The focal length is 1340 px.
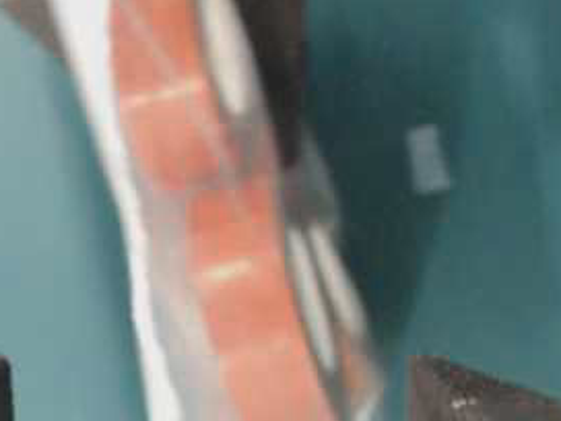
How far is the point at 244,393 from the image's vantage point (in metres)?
0.28

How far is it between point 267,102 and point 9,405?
173mm

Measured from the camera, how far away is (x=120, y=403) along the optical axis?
388mm

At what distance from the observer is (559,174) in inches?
15.12

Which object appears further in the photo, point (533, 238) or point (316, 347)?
point (533, 238)

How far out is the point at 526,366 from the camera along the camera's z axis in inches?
14.95

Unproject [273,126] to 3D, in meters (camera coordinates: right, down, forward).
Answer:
(-0.002, -0.020, 0.323)

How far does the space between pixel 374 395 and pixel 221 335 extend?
0.264 feet

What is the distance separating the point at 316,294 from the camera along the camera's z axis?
1.036 feet

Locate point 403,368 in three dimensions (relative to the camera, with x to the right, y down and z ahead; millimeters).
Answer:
(35, 45, 383)

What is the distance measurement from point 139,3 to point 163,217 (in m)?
0.04

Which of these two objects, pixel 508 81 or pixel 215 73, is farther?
pixel 508 81

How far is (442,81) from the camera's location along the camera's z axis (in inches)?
15.33

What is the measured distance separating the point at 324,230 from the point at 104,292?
7.2 cm

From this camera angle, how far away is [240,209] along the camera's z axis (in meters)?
0.29

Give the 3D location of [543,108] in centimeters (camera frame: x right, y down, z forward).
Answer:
(7.4, -2.8, 38.6)

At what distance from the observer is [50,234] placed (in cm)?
39.5

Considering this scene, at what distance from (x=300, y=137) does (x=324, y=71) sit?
6.1 centimetres

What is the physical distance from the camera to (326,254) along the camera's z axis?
35.3 cm

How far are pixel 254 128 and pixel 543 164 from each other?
11.9cm

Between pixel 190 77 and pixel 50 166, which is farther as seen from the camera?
pixel 50 166
